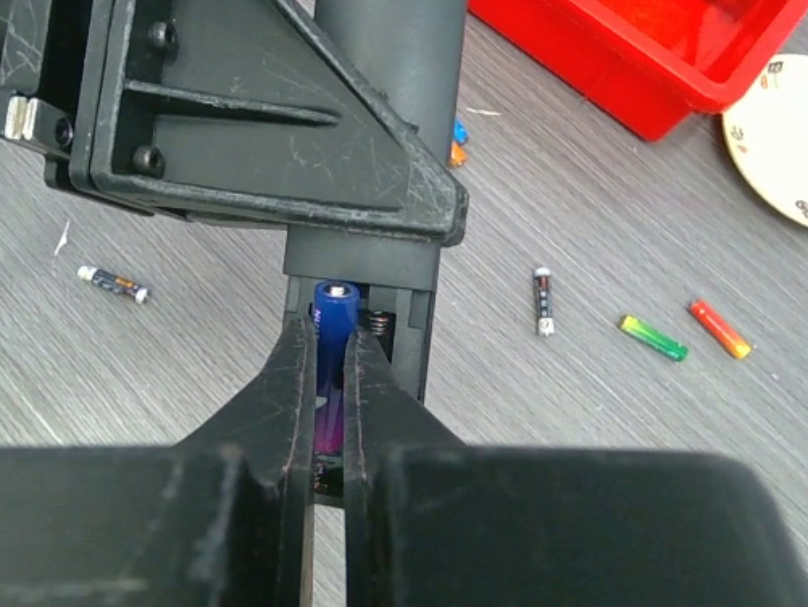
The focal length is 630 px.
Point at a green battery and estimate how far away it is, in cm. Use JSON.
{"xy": [650, 339], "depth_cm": 38.8}
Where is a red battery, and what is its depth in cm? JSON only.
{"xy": [718, 330], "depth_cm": 39.6}
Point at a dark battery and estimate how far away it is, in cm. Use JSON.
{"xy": [544, 301], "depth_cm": 38.9}
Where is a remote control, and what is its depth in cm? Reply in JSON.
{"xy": [389, 23], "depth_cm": 15.1}
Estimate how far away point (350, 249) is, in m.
0.15
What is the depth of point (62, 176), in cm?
14.9
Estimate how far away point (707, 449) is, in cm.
37.5
